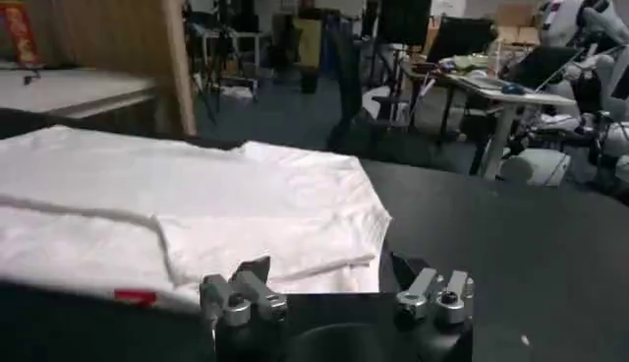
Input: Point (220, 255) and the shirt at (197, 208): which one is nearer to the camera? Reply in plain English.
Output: Of point (220, 255) and the shirt at (197, 208), nearest the camera position is point (220, 255).
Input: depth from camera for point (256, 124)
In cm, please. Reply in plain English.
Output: The distance from the camera to point (256, 124) is 365 cm.
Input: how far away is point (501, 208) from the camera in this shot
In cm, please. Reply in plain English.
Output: In camera coordinates, point (501, 208) has a depth of 44 cm.
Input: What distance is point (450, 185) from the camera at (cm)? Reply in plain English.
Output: The range from the camera to point (450, 185) is 50 cm.
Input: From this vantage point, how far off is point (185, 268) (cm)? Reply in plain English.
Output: The distance between the lens and point (185, 268) is 29 cm.
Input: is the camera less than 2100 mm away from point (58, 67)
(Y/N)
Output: Y.
